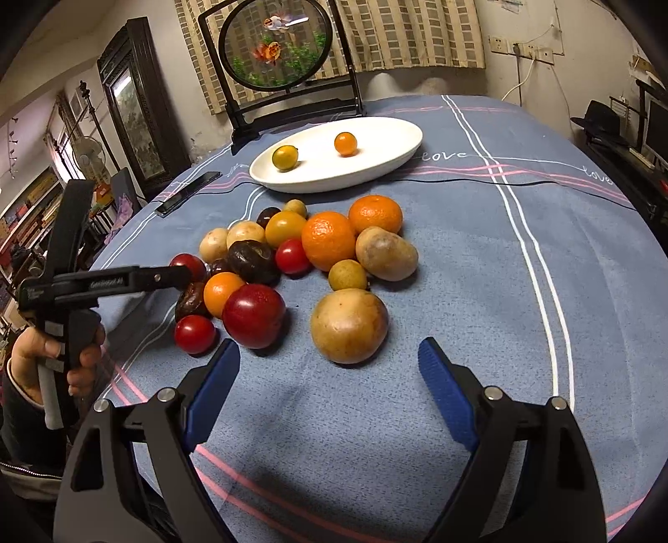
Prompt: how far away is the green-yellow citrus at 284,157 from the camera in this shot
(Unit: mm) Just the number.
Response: 352

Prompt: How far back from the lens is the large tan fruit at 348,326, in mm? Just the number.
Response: 131

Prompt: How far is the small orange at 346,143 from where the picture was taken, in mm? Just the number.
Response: 342

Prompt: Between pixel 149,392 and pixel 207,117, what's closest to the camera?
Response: pixel 149,392

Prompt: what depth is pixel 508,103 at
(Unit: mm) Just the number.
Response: 456

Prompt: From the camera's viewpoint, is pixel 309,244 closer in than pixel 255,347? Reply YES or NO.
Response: NO

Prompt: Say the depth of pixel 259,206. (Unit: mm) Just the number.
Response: 310

